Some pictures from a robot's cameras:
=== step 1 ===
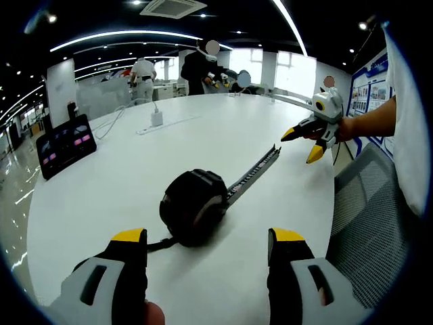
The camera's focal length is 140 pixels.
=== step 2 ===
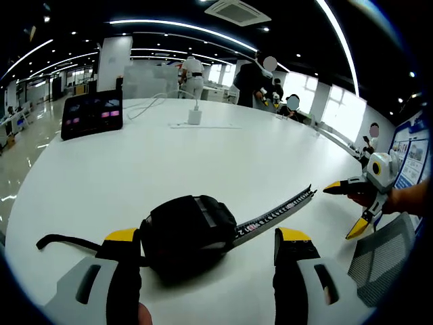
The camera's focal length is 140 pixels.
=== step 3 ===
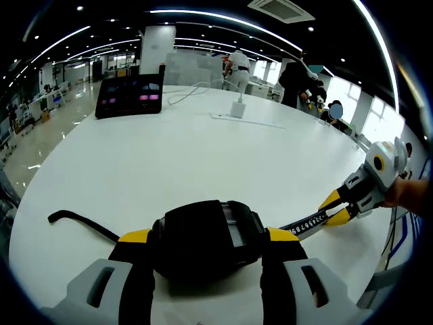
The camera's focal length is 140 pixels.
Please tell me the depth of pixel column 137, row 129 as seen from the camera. Approx. 0.305 m.
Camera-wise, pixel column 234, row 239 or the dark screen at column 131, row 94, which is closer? Pixel column 234, row 239.
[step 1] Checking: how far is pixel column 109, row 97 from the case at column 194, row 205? Approx. 1.122 m.
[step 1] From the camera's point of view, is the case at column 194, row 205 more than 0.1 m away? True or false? True.
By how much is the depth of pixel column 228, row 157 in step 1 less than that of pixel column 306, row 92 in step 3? 0.725 m.
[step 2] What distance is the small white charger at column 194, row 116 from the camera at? Approx. 0.475 m.
